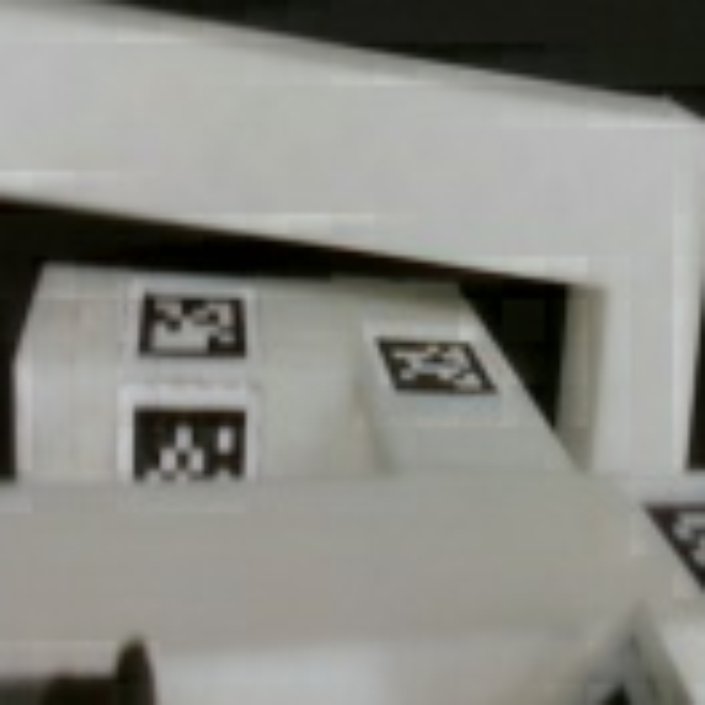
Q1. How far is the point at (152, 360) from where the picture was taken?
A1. Approx. 15.3cm

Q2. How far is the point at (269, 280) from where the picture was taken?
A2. Approx. 18.3cm

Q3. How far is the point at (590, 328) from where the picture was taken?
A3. Approx. 16.8cm

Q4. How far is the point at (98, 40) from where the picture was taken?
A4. Approx. 15.5cm

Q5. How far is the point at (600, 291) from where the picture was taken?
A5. Approx. 16.4cm

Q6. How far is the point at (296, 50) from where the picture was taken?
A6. Approx. 16.0cm

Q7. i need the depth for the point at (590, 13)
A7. Approx. 18.4cm

